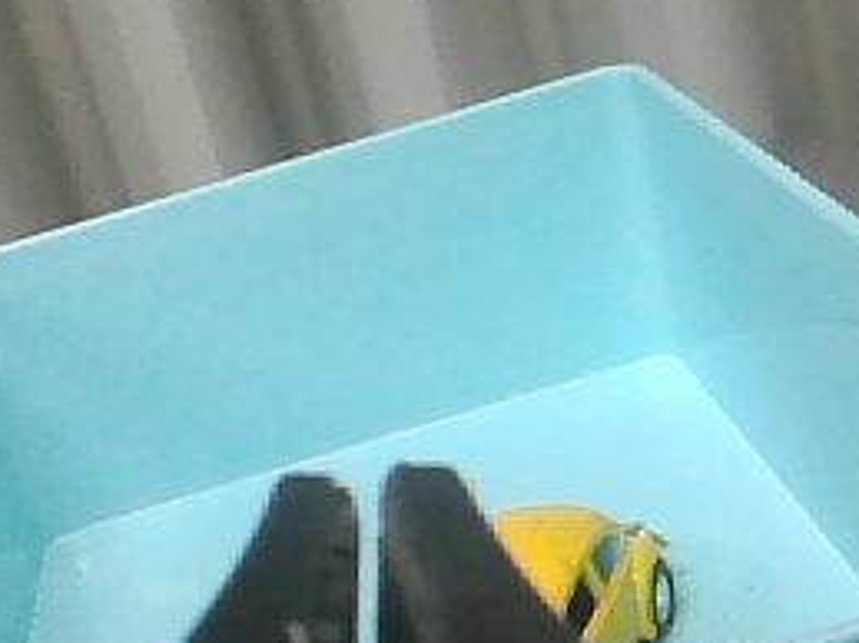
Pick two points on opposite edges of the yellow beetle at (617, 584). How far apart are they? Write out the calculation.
Physical span ≈ 4.1 cm
Edge pixels: (545, 507), (663, 634)
Span in pixels = sqrt((663 - 545)^2 + (634 - 507)^2) = 173 px
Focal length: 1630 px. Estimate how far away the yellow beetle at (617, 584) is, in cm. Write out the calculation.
Depth = focal length * physical span / span in pixels = 1630 * 4.1 / 173 = 38.6 cm
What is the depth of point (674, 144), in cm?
47.5
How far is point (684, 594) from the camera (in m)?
0.415
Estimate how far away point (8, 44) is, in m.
0.702
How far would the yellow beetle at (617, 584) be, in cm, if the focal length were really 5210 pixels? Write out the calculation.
Depth = focal length * physical span / span in pixels = 5210 * 4.1 / 173 = 123.5 cm
